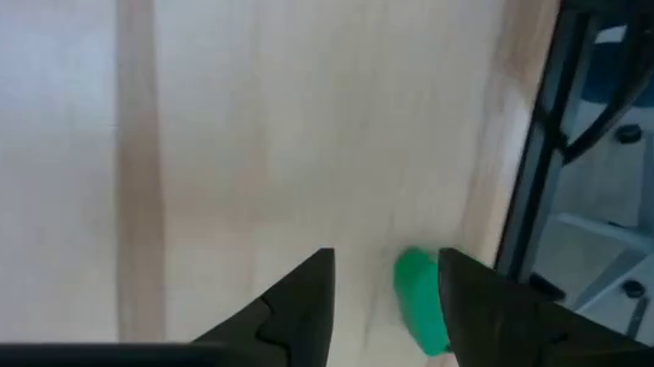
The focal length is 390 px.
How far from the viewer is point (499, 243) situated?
0.16 m

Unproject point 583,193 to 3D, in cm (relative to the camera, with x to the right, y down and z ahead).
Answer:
(84.0, 3.3, 122.2)

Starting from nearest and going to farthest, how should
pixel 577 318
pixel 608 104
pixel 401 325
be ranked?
pixel 577 318
pixel 608 104
pixel 401 325

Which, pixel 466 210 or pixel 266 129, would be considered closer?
pixel 266 129

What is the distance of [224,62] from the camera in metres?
0.12

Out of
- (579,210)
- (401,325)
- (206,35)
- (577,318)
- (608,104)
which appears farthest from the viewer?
(579,210)

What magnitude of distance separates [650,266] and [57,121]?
1.70m

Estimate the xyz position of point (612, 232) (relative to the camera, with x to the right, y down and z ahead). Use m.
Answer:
(0.952, 0.163, 1.230)

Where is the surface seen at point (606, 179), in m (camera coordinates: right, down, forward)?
(0.927, -0.014, 1.232)

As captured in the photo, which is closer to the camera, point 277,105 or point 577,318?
point 577,318

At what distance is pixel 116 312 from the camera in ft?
0.42

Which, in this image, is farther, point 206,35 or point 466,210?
point 466,210

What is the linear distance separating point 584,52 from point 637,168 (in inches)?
57.72

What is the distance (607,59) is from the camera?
13.9 centimetres

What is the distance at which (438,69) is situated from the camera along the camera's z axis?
0.433ft

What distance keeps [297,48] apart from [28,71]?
0.07 m

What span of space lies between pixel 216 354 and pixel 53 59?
0.10m

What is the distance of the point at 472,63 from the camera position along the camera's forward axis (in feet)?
0.44

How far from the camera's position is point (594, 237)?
124.3 centimetres

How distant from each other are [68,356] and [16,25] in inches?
3.98

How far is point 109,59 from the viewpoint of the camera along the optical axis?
0.11 metres

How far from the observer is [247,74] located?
11.8cm
